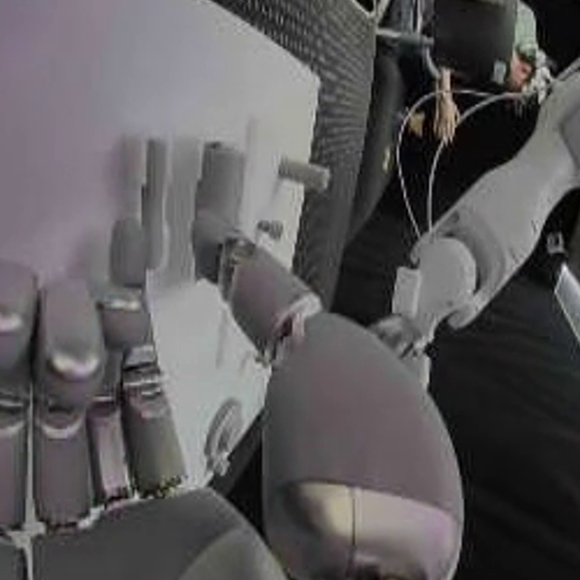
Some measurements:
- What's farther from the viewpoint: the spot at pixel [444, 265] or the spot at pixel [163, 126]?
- the spot at pixel [444, 265]
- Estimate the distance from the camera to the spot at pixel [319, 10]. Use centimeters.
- about 29.8 cm
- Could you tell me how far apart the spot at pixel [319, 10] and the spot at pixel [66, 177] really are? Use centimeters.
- about 31.5 cm
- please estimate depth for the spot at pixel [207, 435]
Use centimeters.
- about 29.8 cm
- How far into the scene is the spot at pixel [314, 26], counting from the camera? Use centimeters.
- about 29.6 cm
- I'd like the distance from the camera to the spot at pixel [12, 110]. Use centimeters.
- about 6.8 cm
